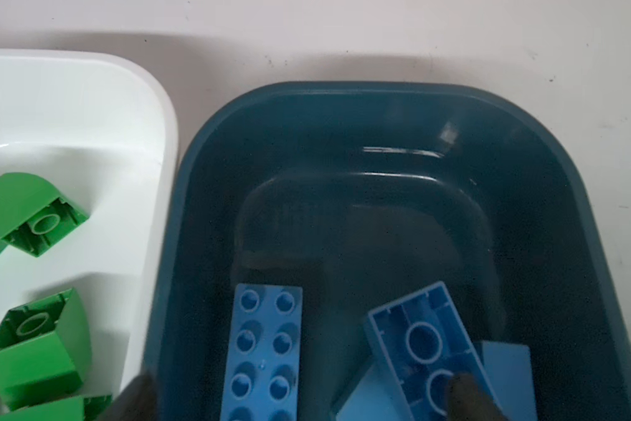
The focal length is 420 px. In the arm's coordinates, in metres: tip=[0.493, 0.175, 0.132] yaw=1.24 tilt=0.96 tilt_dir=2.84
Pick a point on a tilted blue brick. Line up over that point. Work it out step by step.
Tilted blue brick: at (423, 342)
Going straight down, the gripper lands at: (307, 395)
Gap right in the picture ~ 0.044 m
Gap up in the picture ~ 0.015 m
Picture right, in the arm's axes = (cos(yaw), sin(yaw)) = (cos(1.24), sin(1.24)) = (0.325, 0.946)
Picture up, in the arm's axes = (-sin(yaw), cos(yaw)) = (-0.946, 0.325)
Move = gap right * picture right + gap up * picture up = 0.044 * (0.325, 0.946) + 0.015 * (-0.946, 0.325) = (0.000, 0.046) m
Goal = tip + move = (0.493, 0.175) + (0.000, 0.046) = (0.493, 0.221) m
Distance to move = sqrt(0.000**2 + 0.046**2) = 0.046 m
Lined up to begin with (within 0.02 m)? 0.046 >= 0.02, so no
